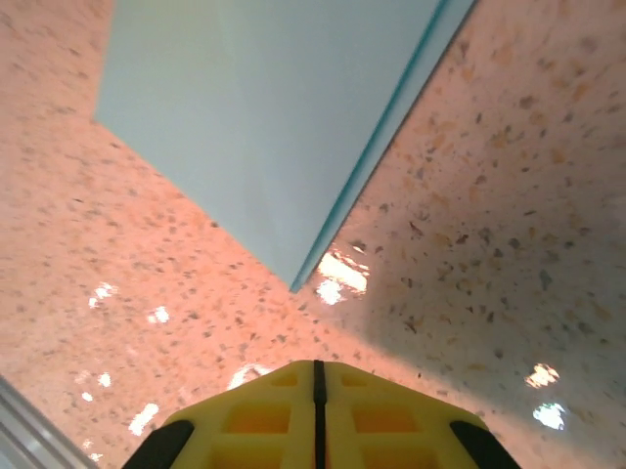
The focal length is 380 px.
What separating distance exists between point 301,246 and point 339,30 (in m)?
0.054

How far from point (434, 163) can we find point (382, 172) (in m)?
0.012

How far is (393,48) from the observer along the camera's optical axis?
0.082 meters

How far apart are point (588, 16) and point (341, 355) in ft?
0.309

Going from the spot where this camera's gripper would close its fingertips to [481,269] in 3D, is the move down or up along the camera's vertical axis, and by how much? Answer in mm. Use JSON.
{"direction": "up", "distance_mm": 28}

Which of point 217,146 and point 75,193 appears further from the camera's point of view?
point 75,193

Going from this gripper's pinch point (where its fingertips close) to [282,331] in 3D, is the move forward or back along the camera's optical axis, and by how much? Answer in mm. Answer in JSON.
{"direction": "forward", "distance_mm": 26}

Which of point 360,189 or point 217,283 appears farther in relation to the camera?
point 217,283

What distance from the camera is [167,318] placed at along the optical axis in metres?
0.143

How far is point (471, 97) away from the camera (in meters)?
0.078

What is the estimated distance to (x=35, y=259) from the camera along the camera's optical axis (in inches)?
7.02

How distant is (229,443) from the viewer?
5.7 centimetres

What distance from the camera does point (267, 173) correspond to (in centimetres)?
10.6

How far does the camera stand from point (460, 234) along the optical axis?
0.086 m

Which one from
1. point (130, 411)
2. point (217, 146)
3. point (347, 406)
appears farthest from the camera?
point (130, 411)

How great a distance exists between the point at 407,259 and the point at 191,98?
7.6cm

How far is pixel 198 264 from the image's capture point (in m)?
0.128

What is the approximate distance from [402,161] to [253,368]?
8.5cm

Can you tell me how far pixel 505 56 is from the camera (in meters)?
0.073

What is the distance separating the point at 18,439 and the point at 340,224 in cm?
29.1

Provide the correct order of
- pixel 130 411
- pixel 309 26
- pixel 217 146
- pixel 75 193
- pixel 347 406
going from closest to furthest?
1. pixel 347 406
2. pixel 309 26
3. pixel 217 146
4. pixel 75 193
5. pixel 130 411

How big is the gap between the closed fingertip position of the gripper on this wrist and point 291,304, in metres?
0.027

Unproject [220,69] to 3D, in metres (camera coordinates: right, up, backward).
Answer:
(-0.026, 0.046, -0.104)

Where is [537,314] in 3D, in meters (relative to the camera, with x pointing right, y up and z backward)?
(0.049, -0.017, -0.083)

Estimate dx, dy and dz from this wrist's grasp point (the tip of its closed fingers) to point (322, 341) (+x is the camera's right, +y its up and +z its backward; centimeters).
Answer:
(0.1, 0.4, -2.0)

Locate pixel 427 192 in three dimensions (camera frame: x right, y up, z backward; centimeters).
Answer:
(2.6, 1.0, -8.7)

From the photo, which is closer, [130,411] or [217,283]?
[217,283]
